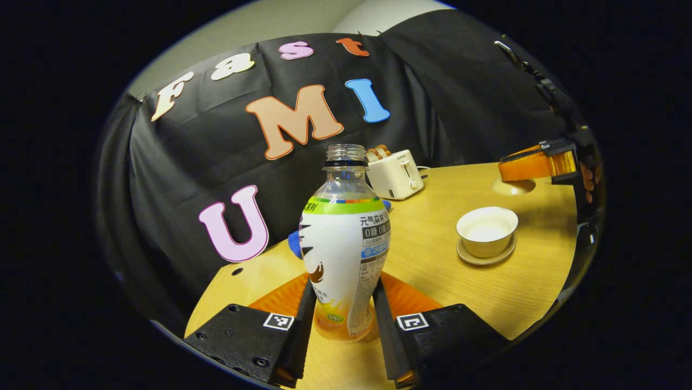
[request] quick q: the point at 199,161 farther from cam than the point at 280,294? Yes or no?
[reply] Yes
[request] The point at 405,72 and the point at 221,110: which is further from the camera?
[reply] The point at 405,72
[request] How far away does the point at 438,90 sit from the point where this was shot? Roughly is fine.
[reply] 808 mm
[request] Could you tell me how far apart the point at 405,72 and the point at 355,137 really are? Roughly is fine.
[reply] 719 mm
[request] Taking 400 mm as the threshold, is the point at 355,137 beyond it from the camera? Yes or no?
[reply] Yes
